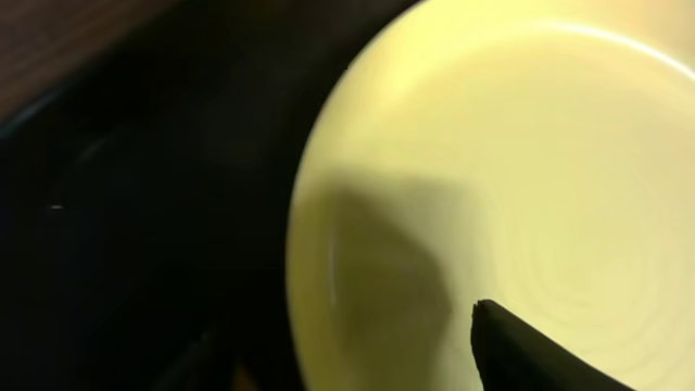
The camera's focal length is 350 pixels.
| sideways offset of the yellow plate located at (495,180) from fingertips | 4.8 centimeters to the right |
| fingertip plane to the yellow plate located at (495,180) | 3.3 centimeters |
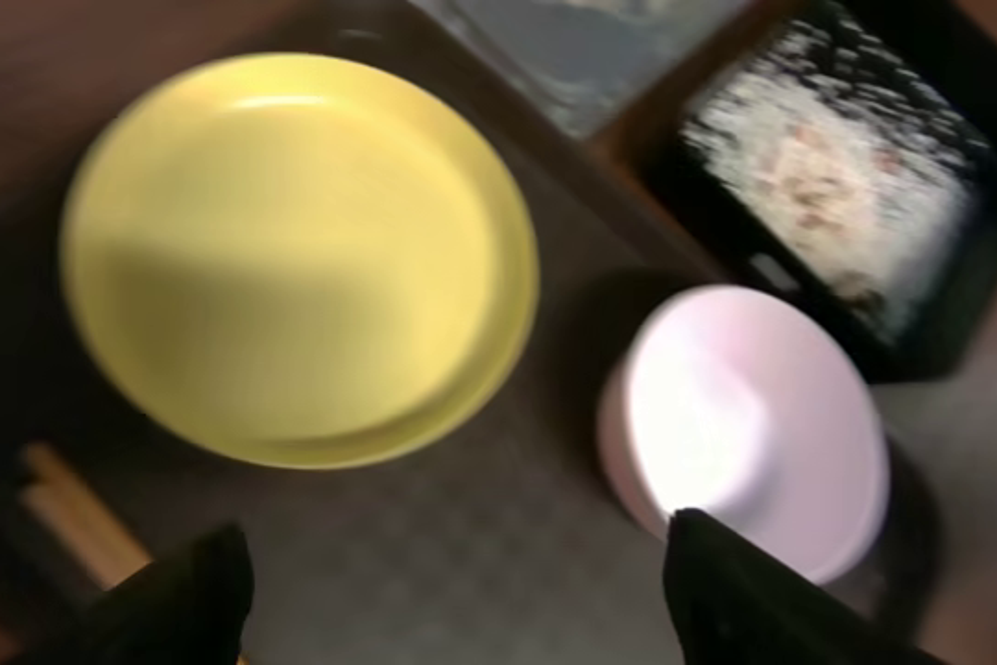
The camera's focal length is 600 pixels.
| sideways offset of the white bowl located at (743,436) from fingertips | 14.4 centimeters to the right |
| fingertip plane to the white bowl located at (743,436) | 16.7 centimeters |
